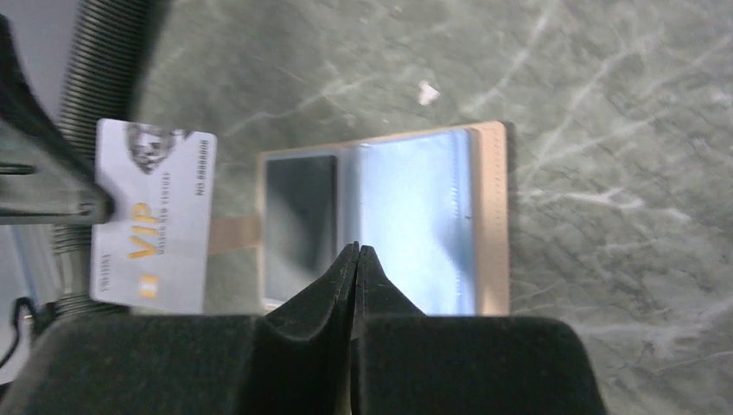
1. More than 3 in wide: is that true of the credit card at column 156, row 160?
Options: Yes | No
No
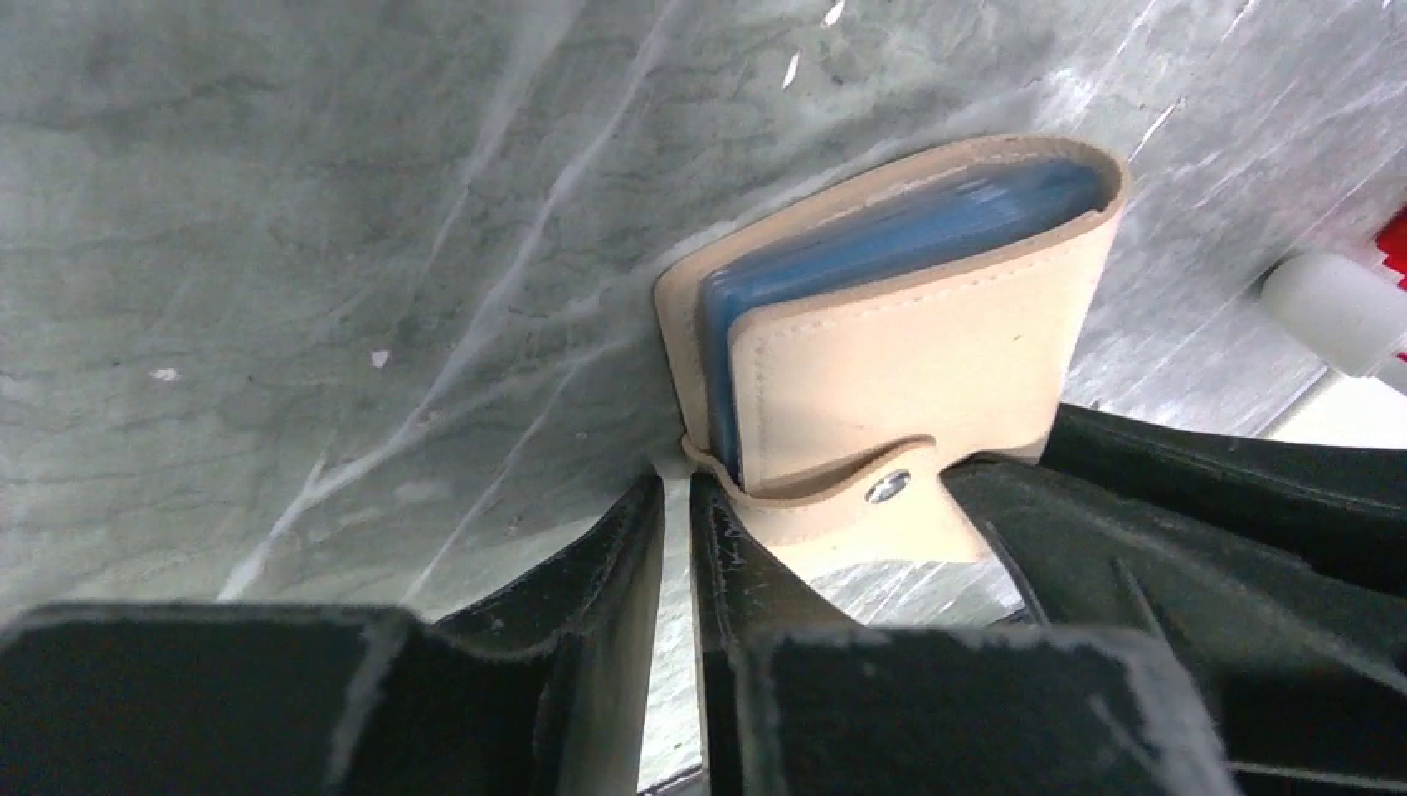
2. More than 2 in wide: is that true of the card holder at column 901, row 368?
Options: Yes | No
Yes
